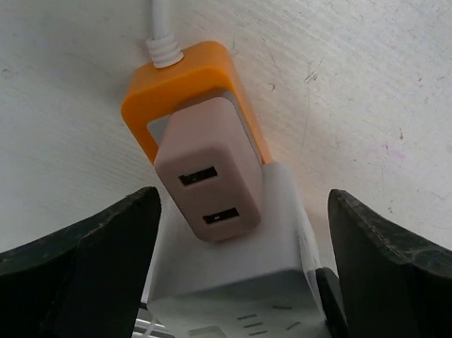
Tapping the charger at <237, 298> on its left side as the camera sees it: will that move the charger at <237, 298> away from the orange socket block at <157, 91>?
yes
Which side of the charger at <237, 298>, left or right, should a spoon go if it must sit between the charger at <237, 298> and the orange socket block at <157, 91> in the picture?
left
